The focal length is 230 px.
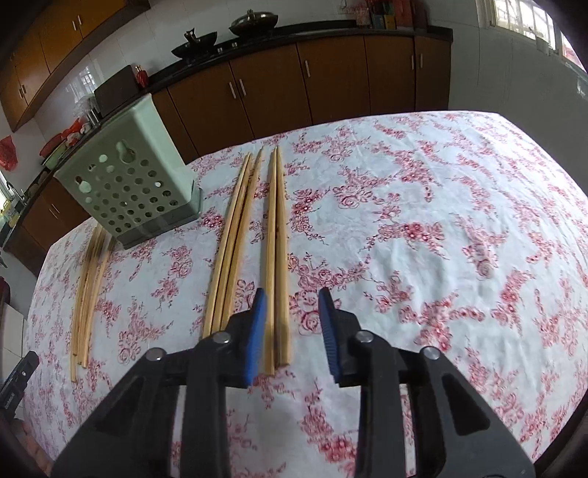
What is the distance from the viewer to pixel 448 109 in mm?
1280

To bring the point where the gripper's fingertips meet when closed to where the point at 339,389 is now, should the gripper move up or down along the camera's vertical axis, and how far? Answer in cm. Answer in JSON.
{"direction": "down", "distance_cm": 5.6}

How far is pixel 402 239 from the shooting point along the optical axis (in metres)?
0.172

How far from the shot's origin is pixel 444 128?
27.4 cm

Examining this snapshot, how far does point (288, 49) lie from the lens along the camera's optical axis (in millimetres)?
906

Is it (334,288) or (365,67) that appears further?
(365,67)

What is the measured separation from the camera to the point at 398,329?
0.131m

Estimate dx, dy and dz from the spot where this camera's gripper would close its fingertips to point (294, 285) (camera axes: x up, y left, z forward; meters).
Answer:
(0.002, 0.000, 0.038)

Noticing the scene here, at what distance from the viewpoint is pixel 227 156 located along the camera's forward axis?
313mm

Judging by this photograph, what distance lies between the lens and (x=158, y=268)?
205mm

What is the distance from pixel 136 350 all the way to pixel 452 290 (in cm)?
27.1

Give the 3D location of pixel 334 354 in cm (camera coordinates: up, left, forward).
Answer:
(-4.4, -1.6, 7.8)

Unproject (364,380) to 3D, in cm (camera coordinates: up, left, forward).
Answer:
(-4.9, -2.5, 6.5)

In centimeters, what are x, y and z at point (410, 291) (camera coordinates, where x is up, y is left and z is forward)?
(-3.7, -8.4, 14.4)

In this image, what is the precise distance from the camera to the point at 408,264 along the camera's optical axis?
0.158 metres

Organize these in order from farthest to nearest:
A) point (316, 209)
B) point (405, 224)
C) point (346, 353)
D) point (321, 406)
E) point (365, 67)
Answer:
point (365, 67)
point (316, 209)
point (405, 224)
point (321, 406)
point (346, 353)

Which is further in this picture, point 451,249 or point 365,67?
point 365,67

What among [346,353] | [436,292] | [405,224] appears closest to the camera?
[346,353]

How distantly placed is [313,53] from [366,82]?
39.0 centimetres

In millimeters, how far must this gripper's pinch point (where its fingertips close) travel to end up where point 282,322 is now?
27

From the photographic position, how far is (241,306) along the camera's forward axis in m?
0.165

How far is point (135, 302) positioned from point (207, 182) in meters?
0.178

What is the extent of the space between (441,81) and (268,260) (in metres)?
1.877

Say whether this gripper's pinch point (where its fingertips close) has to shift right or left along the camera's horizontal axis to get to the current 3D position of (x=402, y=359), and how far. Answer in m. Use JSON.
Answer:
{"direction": "right", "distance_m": 0.041}

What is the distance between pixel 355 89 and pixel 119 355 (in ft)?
5.126

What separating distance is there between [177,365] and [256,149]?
0.300 meters

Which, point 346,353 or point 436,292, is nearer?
point 346,353
